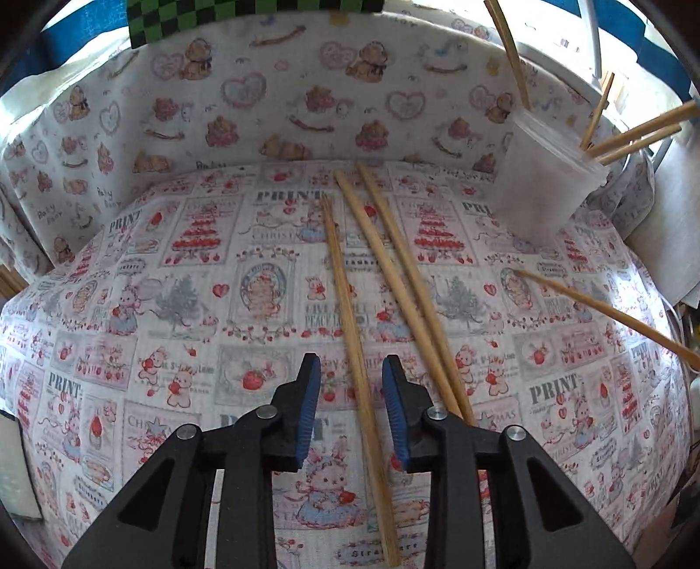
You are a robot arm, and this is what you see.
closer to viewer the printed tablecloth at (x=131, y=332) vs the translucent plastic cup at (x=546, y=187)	the printed tablecloth
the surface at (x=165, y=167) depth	191 millimetres
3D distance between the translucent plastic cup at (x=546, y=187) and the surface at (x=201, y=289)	258 millimetres
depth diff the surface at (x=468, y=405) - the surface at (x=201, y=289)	-27 millimetres
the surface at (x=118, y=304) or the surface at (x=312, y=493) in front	the surface at (x=312, y=493)
